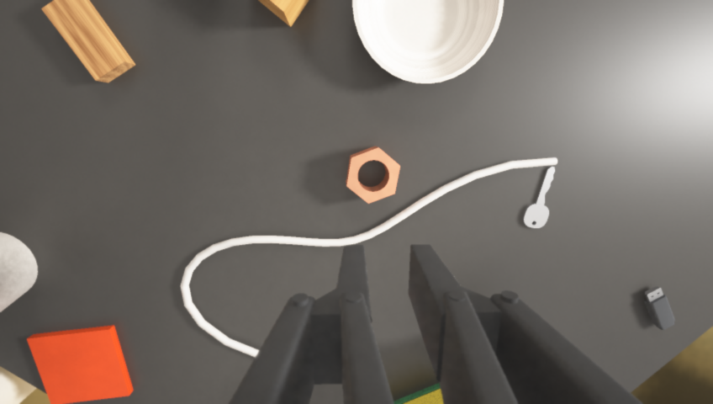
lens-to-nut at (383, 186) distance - 26.0 cm
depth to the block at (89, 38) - 22.6 cm
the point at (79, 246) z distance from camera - 27.3 cm
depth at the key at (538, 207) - 28.8 cm
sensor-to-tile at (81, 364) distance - 29.1 cm
